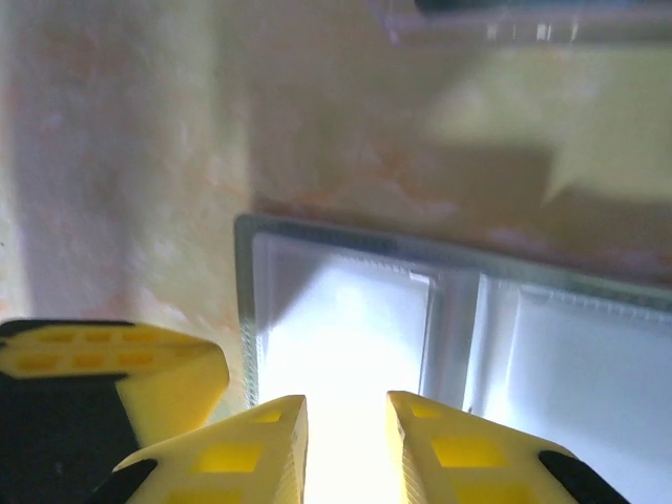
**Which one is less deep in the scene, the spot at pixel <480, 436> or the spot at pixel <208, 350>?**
spot at pixel <480, 436>

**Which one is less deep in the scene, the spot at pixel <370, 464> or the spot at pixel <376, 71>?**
spot at pixel <376, 71>

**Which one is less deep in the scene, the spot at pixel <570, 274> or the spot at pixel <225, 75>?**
spot at pixel <570, 274>

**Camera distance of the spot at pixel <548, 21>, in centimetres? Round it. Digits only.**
8

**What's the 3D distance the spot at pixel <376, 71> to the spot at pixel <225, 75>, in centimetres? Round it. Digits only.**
6

